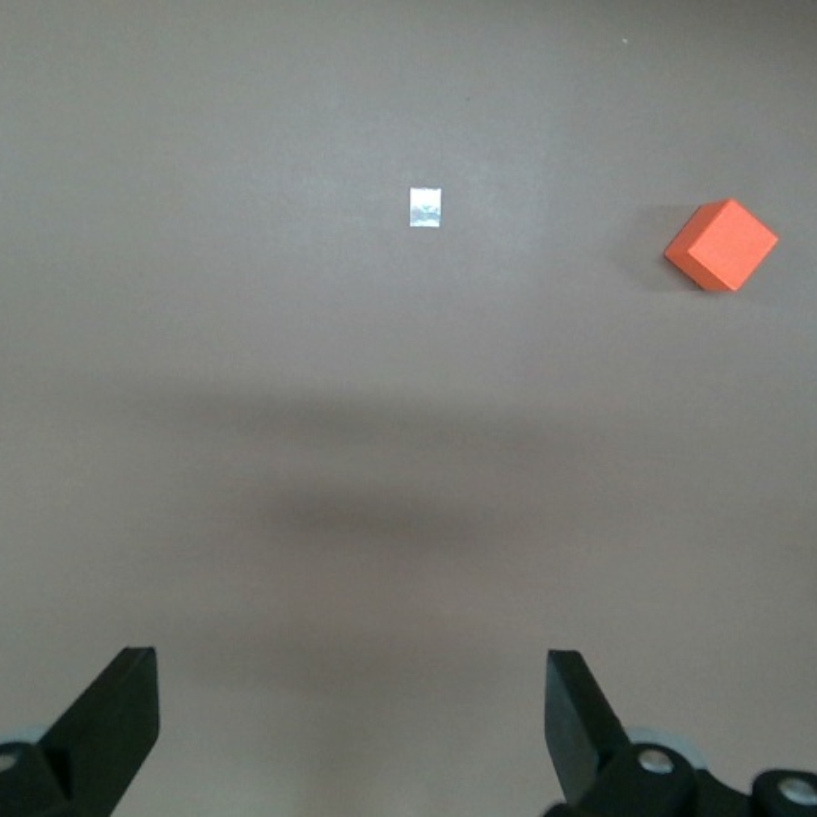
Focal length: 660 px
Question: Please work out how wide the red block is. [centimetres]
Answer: 6.0

